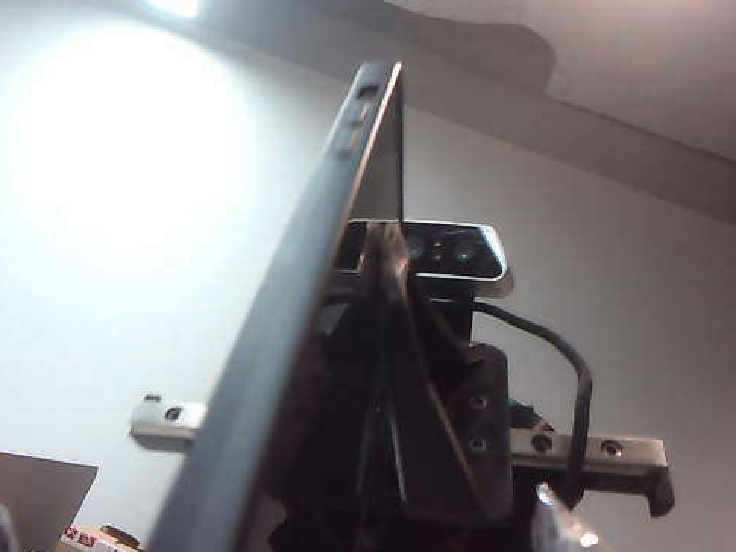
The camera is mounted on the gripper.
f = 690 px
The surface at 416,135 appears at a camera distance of 7 feet.
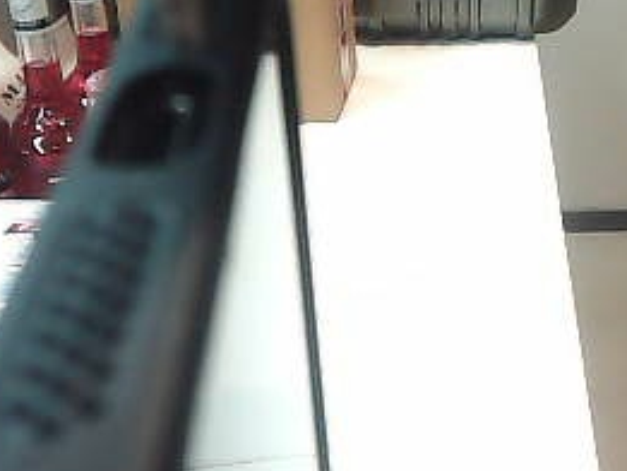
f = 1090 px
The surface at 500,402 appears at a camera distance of 3 feet.
